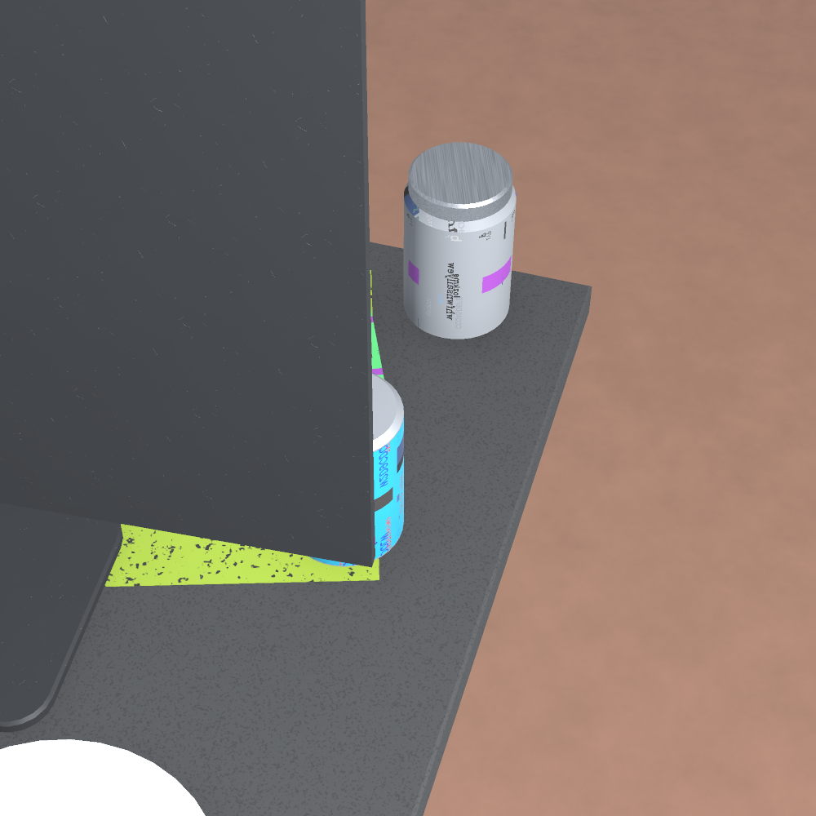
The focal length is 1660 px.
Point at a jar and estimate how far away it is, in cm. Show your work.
Location: (459, 240)
Opposite edges: (460, 142), (460, 339)
Size in the image = 339 − 142 = 197 px
True size ≈ 13.8 cm
Depth = focal length × true size / size in the image = 1660 × 13.8 / 197 = 116.3 cm
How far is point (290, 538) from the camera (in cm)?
90.2
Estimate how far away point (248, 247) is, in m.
0.754
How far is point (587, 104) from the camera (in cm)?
250.0
